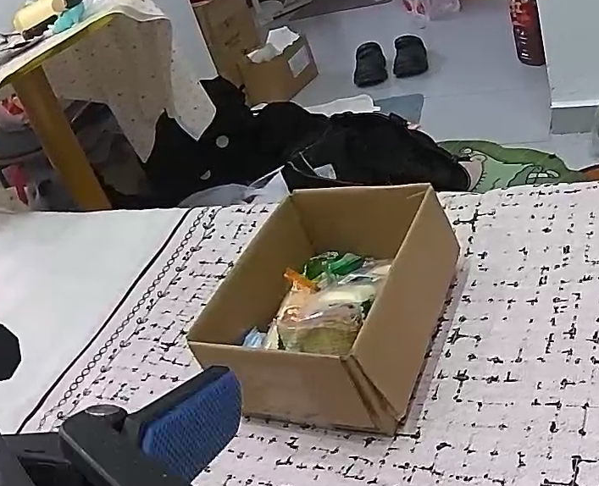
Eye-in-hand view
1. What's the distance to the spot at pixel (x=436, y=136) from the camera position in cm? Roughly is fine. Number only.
171
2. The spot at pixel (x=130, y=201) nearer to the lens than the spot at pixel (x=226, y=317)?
no
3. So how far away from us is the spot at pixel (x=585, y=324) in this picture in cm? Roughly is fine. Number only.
46
